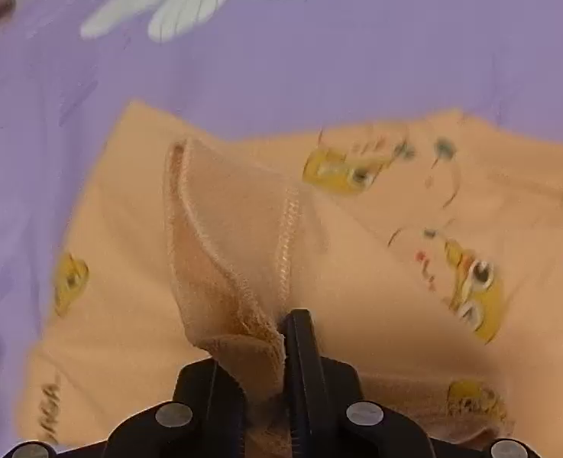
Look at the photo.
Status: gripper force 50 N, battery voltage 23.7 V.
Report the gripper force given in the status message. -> 50 N
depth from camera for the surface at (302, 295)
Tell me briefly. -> The surface at (302, 295) sits about 0.122 metres away.
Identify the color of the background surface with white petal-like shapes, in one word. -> Purple
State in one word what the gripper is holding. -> Cloth
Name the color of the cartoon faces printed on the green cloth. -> The cloth is peach; the faces are yellow.
